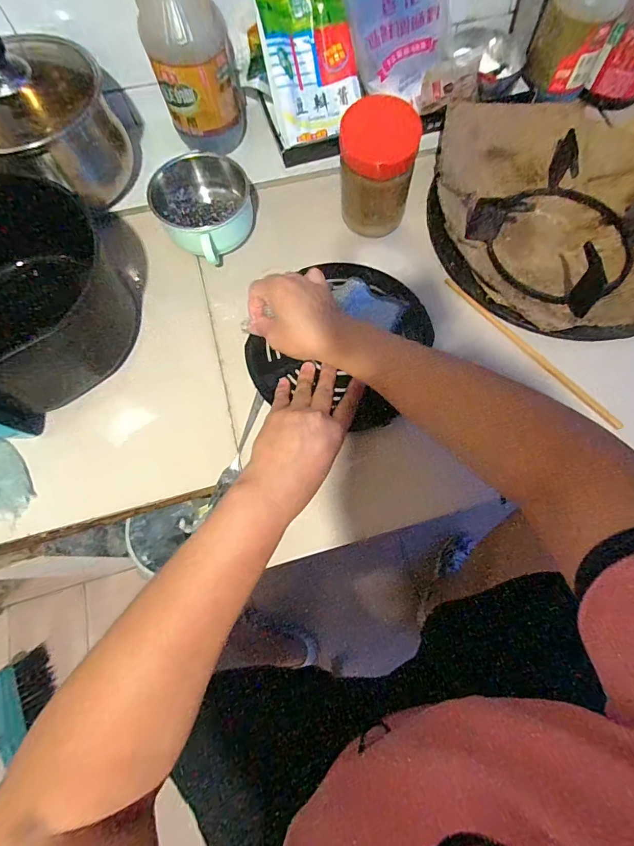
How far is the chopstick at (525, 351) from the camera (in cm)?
43.2
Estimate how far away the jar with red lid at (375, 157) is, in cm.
43.5
